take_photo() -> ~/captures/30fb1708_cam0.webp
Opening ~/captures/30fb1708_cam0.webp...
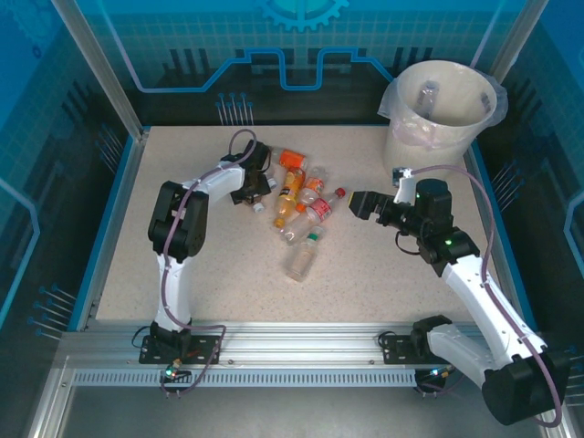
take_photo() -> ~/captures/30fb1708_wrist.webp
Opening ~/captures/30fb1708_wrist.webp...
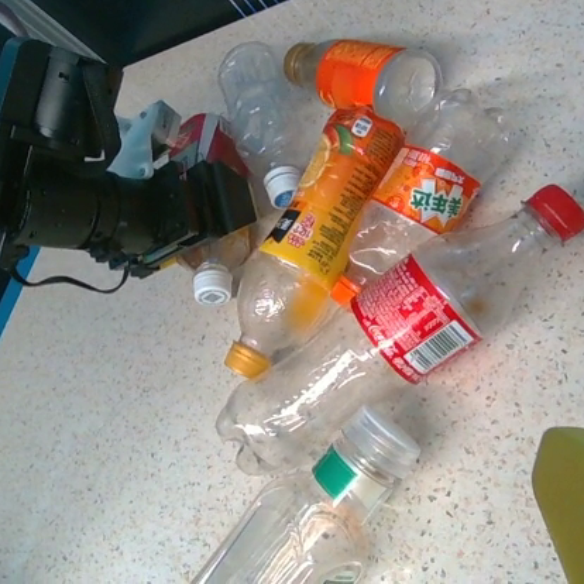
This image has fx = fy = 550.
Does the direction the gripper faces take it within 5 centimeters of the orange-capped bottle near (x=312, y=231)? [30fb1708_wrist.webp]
no
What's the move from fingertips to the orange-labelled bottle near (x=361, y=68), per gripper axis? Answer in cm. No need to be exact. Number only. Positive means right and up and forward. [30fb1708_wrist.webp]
(8, 1, 35)
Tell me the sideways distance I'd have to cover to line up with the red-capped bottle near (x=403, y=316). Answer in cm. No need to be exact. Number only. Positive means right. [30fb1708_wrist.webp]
8
